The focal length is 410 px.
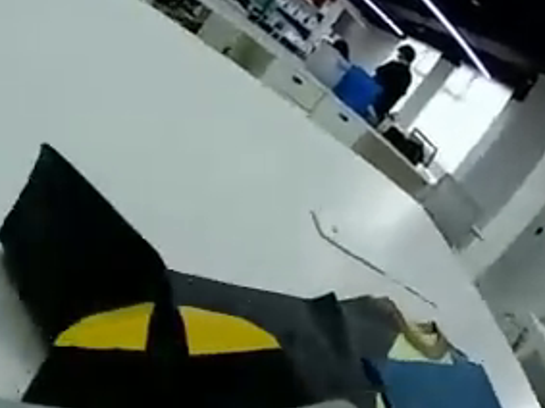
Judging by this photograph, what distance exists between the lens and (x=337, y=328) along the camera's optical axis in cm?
32.6

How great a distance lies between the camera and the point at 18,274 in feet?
0.498

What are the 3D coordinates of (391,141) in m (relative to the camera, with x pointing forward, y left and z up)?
(2.911, -0.902, 0.426)

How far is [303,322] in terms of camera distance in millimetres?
304

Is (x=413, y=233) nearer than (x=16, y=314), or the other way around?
(x=16, y=314)

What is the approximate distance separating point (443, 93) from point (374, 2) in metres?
1.830

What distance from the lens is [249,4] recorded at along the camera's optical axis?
5.292 m

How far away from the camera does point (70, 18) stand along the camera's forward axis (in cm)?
43.0

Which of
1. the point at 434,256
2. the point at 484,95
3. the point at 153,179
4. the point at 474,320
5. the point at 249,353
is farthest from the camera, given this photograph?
the point at 484,95

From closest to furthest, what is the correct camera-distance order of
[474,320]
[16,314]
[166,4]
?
1. [16,314]
2. [474,320]
3. [166,4]

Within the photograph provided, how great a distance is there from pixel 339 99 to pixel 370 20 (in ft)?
14.095

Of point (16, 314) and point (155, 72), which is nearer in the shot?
point (16, 314)

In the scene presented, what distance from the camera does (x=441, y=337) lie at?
0.495 meters

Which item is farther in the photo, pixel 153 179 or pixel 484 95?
pixel 484 95

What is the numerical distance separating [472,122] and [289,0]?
10.448 ft

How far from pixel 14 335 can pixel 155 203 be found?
15.8 cm

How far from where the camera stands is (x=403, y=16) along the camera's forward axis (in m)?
6.062

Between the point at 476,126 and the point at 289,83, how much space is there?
407.2cm

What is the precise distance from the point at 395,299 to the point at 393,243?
0.642 ft

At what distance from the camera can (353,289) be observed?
0.419 m

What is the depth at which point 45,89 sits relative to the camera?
0.906 ft

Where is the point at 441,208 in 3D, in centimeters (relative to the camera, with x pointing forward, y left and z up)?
(284.0, -127.1, -7.8)

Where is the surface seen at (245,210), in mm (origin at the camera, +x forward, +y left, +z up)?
(375, 25, -6)
